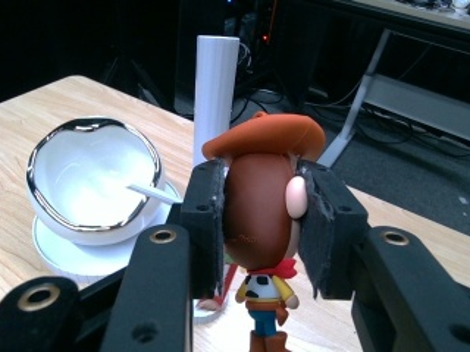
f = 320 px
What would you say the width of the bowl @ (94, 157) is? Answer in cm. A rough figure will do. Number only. 13
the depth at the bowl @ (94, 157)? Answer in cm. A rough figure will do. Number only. 36
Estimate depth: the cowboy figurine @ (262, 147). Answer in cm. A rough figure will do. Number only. 10
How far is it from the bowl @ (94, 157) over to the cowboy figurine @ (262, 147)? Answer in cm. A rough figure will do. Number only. 31
